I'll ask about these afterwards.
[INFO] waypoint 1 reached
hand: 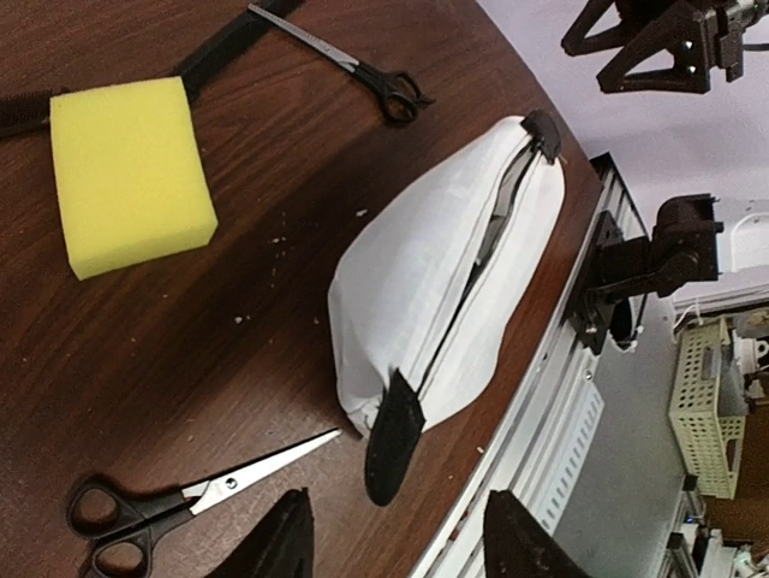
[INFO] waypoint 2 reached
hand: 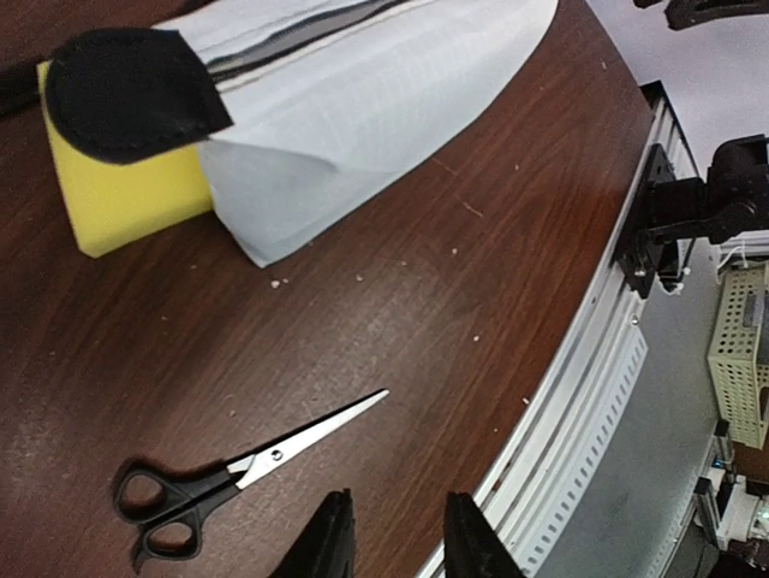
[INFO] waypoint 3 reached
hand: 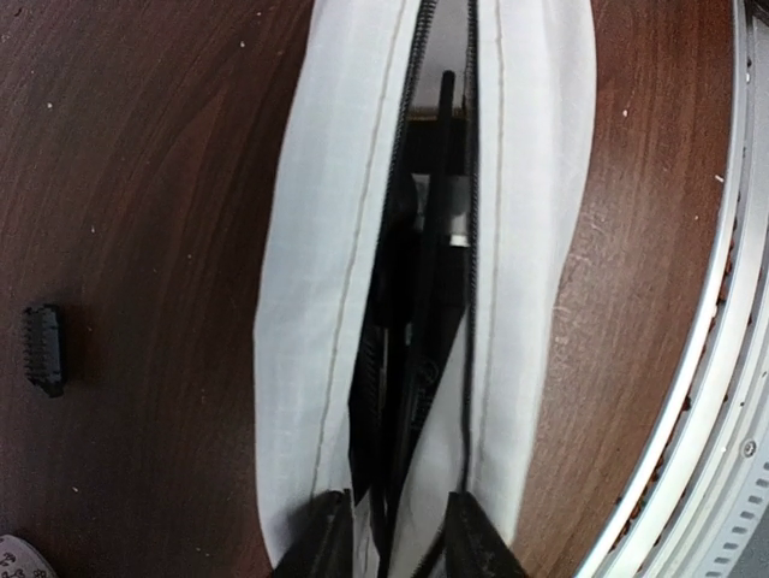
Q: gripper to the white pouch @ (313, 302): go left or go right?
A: Left
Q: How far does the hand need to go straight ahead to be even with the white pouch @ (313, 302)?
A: 0.6 centimeters
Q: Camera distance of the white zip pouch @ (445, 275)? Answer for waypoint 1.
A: 15.2 centimeters
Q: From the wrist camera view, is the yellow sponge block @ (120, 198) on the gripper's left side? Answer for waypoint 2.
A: Yes
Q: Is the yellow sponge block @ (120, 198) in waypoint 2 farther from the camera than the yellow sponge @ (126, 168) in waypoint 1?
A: No
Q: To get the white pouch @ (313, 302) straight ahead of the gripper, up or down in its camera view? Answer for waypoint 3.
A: Up
